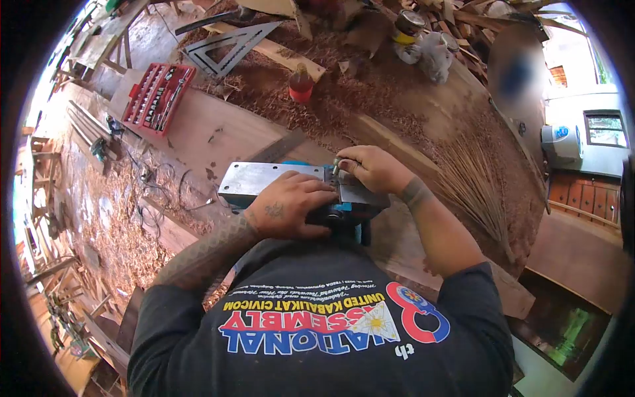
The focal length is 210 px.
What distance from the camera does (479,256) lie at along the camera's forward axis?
0.981ft

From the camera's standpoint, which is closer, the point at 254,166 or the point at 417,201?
the point at 417,201

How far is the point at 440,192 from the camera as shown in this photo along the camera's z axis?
688 mm

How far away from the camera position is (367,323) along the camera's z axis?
192mm

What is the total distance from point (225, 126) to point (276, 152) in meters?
0.169

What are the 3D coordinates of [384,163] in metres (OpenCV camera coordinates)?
(0.108, -0.075, 0.359)

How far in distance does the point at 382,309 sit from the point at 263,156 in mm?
471

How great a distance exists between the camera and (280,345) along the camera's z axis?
0.528 feet

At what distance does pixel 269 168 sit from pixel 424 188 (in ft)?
1.075

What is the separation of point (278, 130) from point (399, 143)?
411 millimetres

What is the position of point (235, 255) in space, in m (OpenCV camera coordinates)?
(-0.159, 0.089, 0.325)

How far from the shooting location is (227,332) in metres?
0.164

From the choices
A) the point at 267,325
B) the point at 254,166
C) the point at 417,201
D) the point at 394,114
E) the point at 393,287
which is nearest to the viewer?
the point at 267,325

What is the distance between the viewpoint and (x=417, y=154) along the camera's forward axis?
675mm

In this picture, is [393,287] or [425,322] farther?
[393,287]

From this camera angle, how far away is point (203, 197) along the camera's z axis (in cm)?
135.3

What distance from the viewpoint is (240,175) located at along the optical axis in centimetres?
41.2

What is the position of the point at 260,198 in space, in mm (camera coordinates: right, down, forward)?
(-113, -9, 338)

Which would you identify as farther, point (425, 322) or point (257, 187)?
point (257, 187)

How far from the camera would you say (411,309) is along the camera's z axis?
208 mm

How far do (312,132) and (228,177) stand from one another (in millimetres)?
319

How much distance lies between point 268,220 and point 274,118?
1.381ft

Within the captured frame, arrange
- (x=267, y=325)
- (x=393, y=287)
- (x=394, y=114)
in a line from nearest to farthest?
1. (x=267, y=325)
2. (x=393, y=287)
3. (x=394, y=114)
